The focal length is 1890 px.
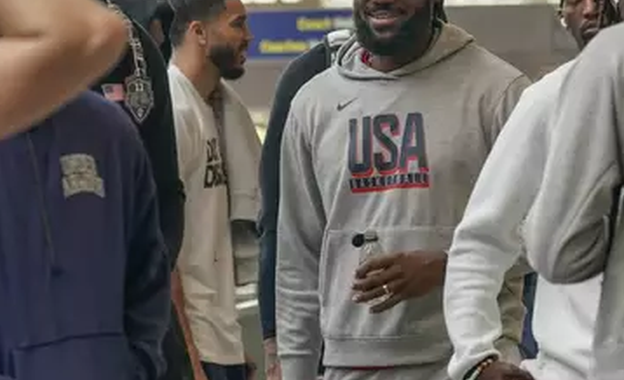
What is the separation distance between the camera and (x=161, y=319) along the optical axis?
10.5 feet

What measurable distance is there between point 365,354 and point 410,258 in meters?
0.30

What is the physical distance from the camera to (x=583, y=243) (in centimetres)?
306

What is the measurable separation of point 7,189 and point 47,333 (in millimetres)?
234

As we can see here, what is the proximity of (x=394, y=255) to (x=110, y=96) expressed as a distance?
91 cm

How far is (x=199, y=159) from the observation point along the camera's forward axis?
5.92 m

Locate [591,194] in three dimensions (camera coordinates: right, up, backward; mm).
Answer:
(450, -7, -3033)

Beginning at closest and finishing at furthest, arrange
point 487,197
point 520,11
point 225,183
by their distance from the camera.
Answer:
point 487,197, point 225,183, point 520,11

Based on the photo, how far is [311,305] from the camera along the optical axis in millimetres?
5065

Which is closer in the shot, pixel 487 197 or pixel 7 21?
pixel 7 21

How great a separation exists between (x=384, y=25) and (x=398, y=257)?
0.65 meters

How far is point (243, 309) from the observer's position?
8.03m

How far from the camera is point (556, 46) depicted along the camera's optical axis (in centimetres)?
1465

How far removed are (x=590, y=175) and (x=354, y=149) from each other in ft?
6.17

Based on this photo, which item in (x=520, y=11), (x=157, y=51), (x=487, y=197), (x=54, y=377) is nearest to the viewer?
(x=54, y=377)

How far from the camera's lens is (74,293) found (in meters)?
2.94

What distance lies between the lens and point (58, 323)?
2888 mm

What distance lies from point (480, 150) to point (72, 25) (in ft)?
8.88

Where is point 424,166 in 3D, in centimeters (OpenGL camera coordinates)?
(28, 6, -479)

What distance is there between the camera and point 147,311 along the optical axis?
317 centimetres

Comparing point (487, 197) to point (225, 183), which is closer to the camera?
point (487, 197)

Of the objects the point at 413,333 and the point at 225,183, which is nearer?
the point at 413,333

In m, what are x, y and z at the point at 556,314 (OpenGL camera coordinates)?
(0.48, -0.24, -3.67)
